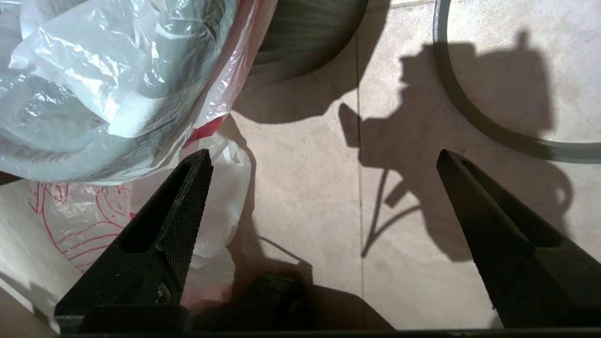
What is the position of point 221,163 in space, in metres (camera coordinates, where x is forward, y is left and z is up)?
(0.401, 0.107, 0.007)

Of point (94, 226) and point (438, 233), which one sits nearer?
point (438, 233)

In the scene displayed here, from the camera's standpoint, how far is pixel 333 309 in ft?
1.513

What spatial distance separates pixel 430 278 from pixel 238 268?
307 millimetres

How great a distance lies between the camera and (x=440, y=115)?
0.319m

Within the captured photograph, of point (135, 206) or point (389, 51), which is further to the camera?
point (135, 206)

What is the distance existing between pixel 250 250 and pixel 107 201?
0.763 feet

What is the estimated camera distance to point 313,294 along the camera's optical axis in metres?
0.467

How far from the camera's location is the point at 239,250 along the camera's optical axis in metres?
0.501

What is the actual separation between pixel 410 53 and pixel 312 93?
11.5 cm

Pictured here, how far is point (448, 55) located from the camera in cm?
29.4

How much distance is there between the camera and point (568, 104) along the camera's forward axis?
27.0 centimetres

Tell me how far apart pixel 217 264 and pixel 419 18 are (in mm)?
379

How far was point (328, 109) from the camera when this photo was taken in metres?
0.363

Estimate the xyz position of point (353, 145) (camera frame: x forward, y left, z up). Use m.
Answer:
(0.365, -0.062, 0.028)

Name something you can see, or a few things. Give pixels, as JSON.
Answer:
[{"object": "bin", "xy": [304, 37]}, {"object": "full trash bag", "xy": [94, 84]}, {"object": "hoop", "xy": [474, 122]}]

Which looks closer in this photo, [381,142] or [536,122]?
[536,122]

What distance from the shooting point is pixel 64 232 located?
0.467 m
